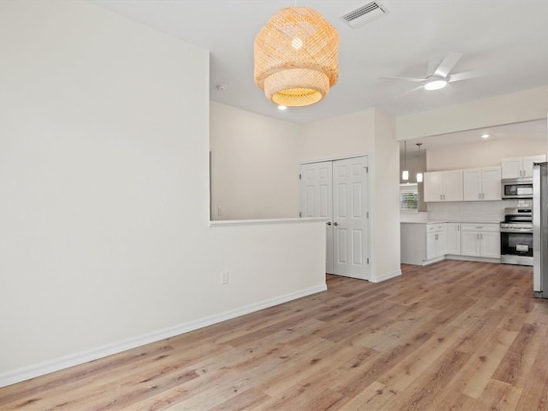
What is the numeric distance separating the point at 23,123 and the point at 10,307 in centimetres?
123

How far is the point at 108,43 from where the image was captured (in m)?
2.66

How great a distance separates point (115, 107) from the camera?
2688 millimetres

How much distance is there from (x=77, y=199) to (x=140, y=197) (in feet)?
1.58

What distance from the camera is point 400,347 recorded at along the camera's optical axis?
2.75 metres

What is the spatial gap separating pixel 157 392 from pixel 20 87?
222cm

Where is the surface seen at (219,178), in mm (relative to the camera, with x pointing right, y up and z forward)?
(-809, 407, 4920)

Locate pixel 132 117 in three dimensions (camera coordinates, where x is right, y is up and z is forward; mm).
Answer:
(-1192, 744, 2789)

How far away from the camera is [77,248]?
8.10ft

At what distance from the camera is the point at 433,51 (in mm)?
3397

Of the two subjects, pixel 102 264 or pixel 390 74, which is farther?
pixel 390 74

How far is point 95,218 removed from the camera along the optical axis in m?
2.57

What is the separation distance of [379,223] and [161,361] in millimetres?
3916

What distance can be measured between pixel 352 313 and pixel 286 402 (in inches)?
74.1

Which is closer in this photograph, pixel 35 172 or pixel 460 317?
pixel 35 172

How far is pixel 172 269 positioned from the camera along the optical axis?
301 centimetres

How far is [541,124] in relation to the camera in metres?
5.84

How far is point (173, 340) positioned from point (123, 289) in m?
0.63

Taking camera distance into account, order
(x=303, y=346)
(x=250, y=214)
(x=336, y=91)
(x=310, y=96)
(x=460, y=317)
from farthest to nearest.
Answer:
(x=250, y=214)
(x=336, y=91)
(x=460, y=317)
(x=303, y=346)
(x=310, y=96)

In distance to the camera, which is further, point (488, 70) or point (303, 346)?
point (488, 70)

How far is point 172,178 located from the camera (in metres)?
3.03

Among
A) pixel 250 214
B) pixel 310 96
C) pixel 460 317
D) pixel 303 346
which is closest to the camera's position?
pixel 310 96

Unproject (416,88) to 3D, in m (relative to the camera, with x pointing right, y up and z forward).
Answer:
(1.83, 1.51, 4.33)
